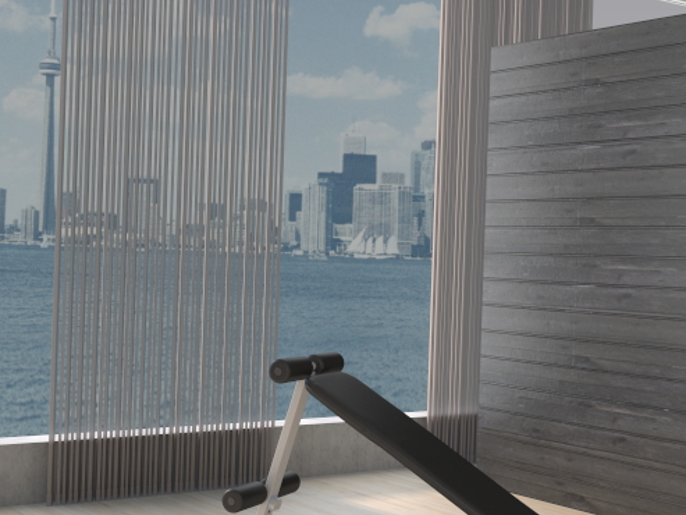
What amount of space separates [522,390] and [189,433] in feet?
5.08

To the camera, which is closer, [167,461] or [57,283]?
[57,283]

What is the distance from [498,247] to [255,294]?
1.19 meters

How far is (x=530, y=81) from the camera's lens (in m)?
5.77

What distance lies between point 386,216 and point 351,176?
1518 mm

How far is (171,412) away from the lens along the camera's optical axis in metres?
5.60

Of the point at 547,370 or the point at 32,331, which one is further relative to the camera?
the point at 32,331

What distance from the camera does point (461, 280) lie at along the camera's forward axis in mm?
6531

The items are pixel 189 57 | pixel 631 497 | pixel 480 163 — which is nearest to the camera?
pixel 631 497

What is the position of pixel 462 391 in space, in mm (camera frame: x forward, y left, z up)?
(6551, -640, -717)

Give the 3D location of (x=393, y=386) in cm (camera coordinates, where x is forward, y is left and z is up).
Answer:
(3537, -145, -370)

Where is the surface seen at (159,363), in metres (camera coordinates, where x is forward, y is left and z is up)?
(5.57, 0.81, -0.47)

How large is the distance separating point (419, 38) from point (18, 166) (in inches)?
462

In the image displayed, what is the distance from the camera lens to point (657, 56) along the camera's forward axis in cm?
512

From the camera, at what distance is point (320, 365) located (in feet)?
14.2

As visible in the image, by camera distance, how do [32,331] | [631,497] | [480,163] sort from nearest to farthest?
[631,497]
[480,163]
[32,331]

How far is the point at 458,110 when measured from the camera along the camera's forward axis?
21.3 feet

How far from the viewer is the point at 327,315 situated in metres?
35.2

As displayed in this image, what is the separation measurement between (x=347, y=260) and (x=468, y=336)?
94.1 ft

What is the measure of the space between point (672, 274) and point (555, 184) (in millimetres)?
815

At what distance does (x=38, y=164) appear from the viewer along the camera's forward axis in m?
34.6

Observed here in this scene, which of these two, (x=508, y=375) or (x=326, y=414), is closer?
(x=508, y=375)

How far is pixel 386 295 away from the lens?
35.3 metres
